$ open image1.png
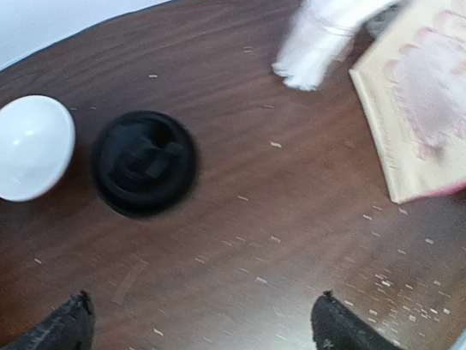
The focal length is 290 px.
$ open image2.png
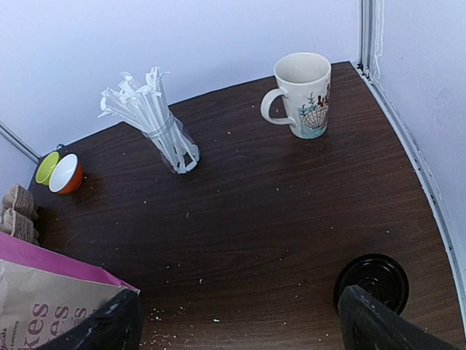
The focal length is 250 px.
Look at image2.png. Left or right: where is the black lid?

Right.

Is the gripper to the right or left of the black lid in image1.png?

Right.

